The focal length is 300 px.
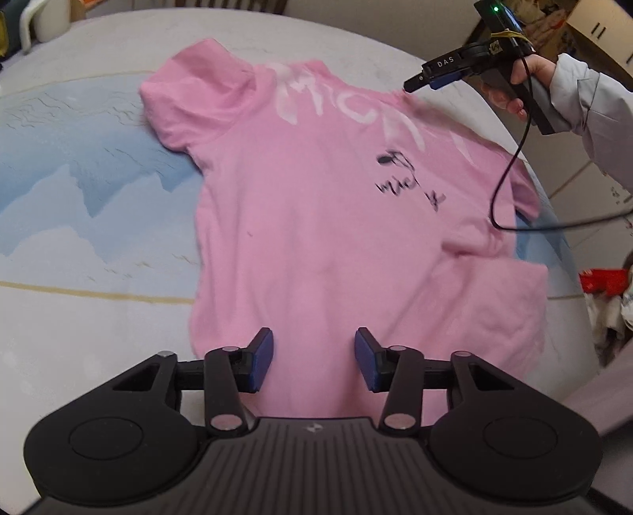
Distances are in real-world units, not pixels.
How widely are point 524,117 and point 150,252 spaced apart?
0.42 m

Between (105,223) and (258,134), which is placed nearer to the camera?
(105,223)

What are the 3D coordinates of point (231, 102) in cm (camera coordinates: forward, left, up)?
(24.6, 8.0, 15.3)

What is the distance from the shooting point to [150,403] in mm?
61

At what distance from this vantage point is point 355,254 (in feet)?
0.60

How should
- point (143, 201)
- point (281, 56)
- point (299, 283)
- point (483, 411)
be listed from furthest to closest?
point (281, 56), point (143, 201), point (299, 283), point (483, 411)

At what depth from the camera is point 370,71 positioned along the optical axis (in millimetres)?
420

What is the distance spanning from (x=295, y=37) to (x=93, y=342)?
1.753ft

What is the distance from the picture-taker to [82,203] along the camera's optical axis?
0.613ft

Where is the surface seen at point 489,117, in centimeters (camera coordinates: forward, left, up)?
(52.2, -39.1, 32.4)

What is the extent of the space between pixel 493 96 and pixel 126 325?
1.453ft

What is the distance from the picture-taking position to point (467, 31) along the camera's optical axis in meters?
0.92

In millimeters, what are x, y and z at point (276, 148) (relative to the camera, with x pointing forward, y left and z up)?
(230, 31, 93)

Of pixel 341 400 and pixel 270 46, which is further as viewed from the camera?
pixel 270 46

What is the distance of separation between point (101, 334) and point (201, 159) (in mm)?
155

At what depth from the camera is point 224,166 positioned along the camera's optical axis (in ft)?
0.71

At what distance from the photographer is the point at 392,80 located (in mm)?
429

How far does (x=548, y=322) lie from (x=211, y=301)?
388 mm

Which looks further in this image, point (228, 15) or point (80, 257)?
point (228, 15)

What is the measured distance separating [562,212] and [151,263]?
222.8 cm

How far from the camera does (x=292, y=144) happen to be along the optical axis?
23.3 cm

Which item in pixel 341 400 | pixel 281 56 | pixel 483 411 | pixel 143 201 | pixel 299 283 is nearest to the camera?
pixel 483 411

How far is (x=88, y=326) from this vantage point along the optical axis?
0.15 m
